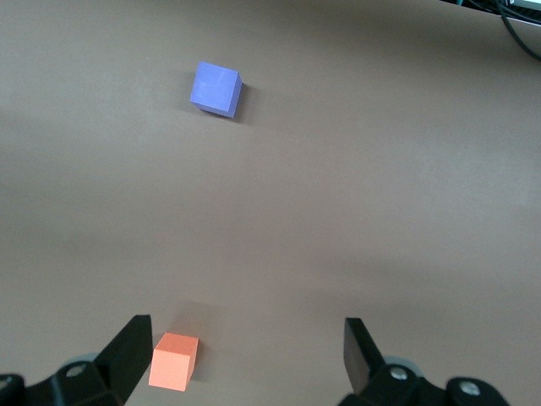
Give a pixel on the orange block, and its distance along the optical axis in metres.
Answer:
(172, 361), 0.527 metres

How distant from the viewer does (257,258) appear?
0.565m

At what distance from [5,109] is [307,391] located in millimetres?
713

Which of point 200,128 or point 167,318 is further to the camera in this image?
point 167,318

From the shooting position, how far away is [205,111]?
1.767 feet

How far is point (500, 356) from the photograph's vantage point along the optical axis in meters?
0.583

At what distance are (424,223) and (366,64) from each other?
28.4 cm

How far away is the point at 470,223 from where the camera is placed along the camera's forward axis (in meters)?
0.558

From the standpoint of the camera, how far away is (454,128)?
54.1 cm

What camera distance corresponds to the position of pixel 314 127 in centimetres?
54.1

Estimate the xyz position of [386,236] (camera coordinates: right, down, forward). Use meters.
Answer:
(0.196, 0.055, 0.560)

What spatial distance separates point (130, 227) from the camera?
560mm

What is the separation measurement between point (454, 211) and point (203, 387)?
544 mm

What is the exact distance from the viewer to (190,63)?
0.531 m

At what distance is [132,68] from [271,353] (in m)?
0.545

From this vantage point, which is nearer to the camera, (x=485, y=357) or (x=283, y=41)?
(x=283, y=41)

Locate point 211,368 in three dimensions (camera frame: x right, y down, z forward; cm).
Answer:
(-11.0, 29.7, 58.8)
